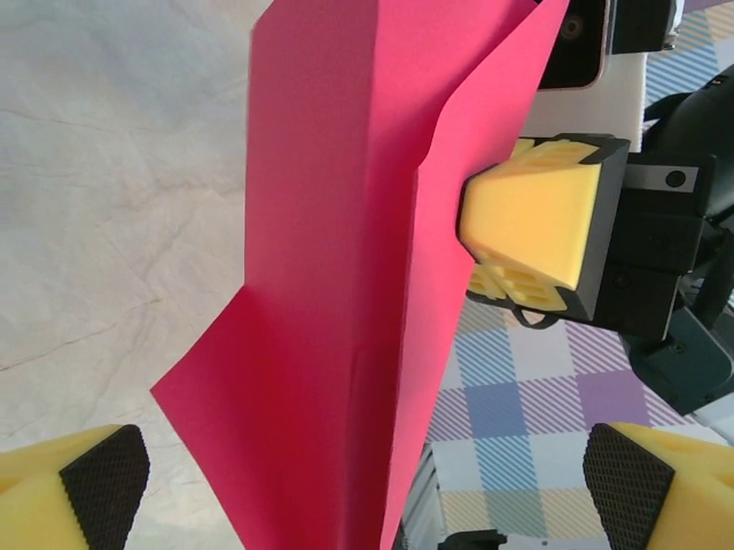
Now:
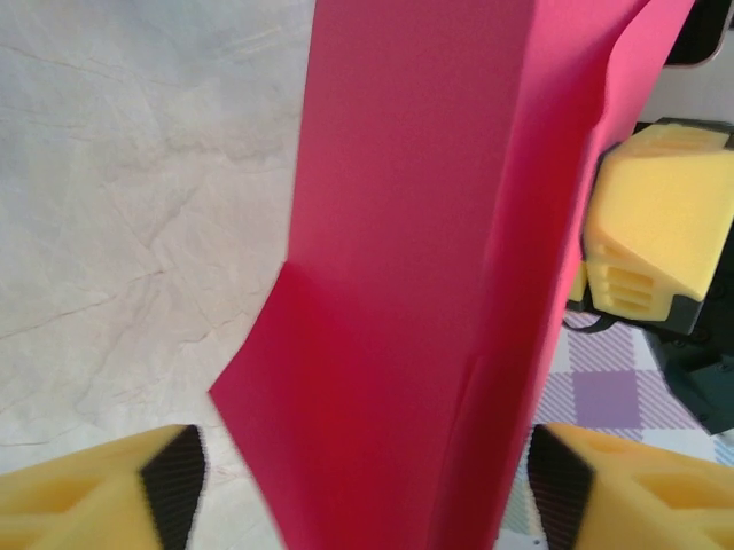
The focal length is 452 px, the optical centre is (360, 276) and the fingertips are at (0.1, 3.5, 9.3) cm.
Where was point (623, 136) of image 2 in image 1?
[501, 158]
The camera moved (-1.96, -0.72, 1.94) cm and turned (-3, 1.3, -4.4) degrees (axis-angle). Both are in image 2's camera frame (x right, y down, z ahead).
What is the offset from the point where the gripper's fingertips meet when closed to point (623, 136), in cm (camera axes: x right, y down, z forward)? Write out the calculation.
Same point in image 1: (501, 158)
Lens distortion: small
With the camera's turn undone = (501, 158) rotated by (3, -1.3, 4.4) degrees = (501, 144)
Disparity in x = 501 - 623 = -122 px
Pixels from centre = 501 - 360 = 141 px
Depth = (focal length * move right - pixels from centre * move ahead) / disparity = (452 * (-1.96) - 141 * 1.94) / (-122) = (-885.92 - 273.54) / (-122) = -1159.46 / (-122) = 9.5 cm
Right of the camera = (x - centre x) * depth / focal length = (623 - 360) * 9.5 / 452 = 5.5 cm
Down from the camera = (y - centre y) * depth / focal length = (136 - 276) * 9.5 / 452 = -2.9 cm
From the fingertips = (right, down, depth) - fingertips = (5.5, -2.9, 9.5) - (0.1, 3.5, 9.3) = (5.4, -6.4, 0.2) cm
If I closed now, would that point be between the fingertips? no
